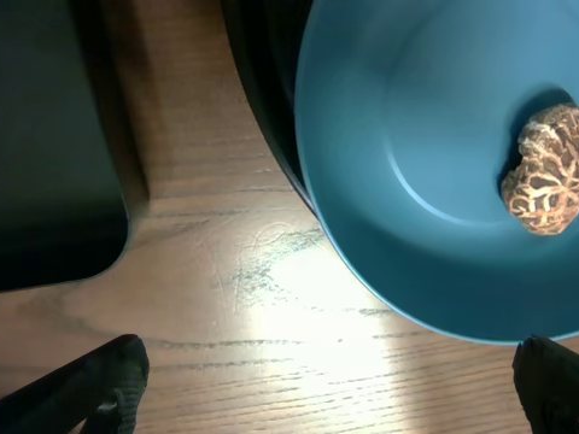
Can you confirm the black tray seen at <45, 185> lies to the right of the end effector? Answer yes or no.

No

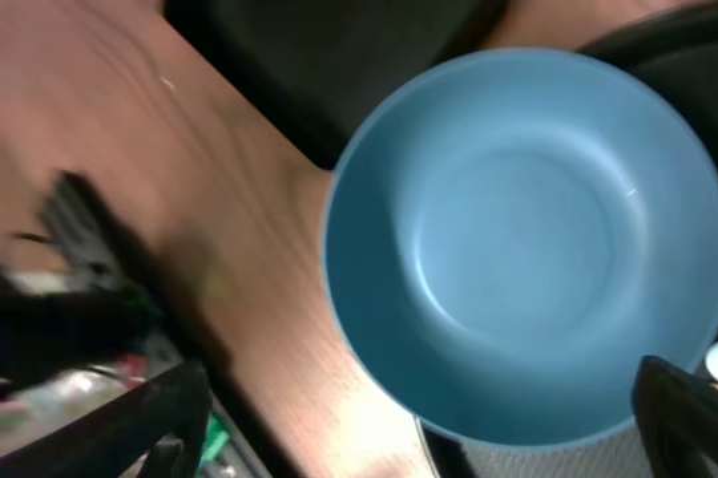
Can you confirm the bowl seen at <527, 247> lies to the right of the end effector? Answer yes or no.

Yes

